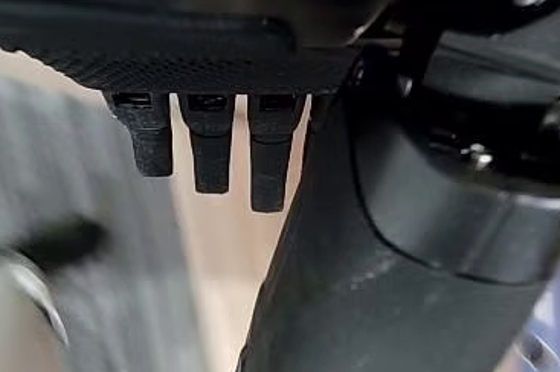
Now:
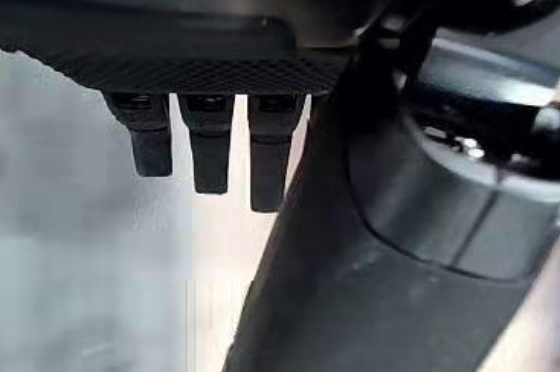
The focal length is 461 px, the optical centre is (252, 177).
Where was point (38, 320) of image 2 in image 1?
[137, 357]
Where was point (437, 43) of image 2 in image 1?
on the gripper
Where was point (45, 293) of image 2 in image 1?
[139, 336]
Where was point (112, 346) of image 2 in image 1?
[193, 367]
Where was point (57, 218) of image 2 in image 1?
[140, 279]
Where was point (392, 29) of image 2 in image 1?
on the gripper
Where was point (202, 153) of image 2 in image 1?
on the gripper
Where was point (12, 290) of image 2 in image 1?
[116, 338]
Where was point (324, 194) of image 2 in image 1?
on the gripper
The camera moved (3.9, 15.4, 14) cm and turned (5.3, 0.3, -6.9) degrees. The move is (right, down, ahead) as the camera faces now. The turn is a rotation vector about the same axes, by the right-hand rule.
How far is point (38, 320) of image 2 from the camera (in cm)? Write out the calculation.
In image 1: (137, 357)
Lens distortion: small
Corrected for the turn = (137, 357) rotated by (-5.3, -0.3, 6.9) degrees = (105, 392)
Disparity in y = 392 - 320 = 72 px
Pixels from centre = 392 - 177 = 215 px
Depth = (focal length * move down - pixels from centre * move ahead) / disparity = (461 * 15.4 - 215 * 14) / 72 = (7099.4 - 3010) / 72 = 4089.4 / 72 = 56.8 cm
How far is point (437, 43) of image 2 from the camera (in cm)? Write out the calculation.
In image 1: it moves with the camera, so can't triangulate
Depth ≈ 5.4 cm
